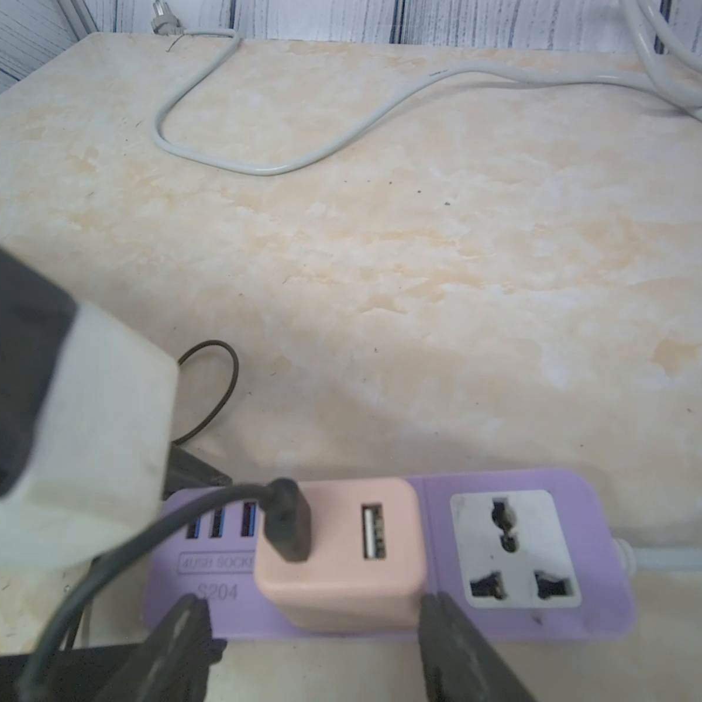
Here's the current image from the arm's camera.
The power strip at (x=559, y=593) is the target. How far do I shift sideways and vertically to align? A rough figure will do. Answer: right 3 in, down 1 in
How far into the scene is the power strip at (x=559, y=593), counting from the camera? A rough figure will do. Answer: ~4 in
